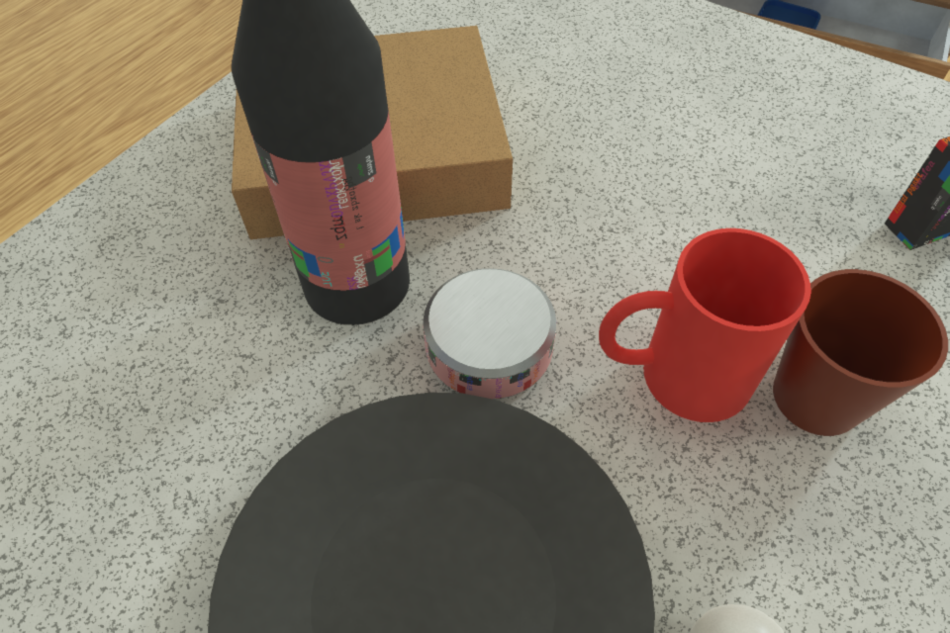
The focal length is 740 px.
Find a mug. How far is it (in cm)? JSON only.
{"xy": [706, 346], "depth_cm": 40.3}
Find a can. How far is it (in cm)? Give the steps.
Position in the image: (489, 332)
Edge pixels: (422, 321), (553, 343)
Size in the image = √((553 - 422)² + (343 - 321)²) = 133 px
Physical size ≈ 8.3 cm
Depth = focal length · physical size / size in the image = 740 · 8.3 / 133 = 46.2 cm
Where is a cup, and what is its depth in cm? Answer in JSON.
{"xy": [860, 341], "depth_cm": 45.9}
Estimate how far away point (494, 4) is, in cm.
72.6
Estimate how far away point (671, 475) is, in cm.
44.4
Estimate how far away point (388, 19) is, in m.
0.713
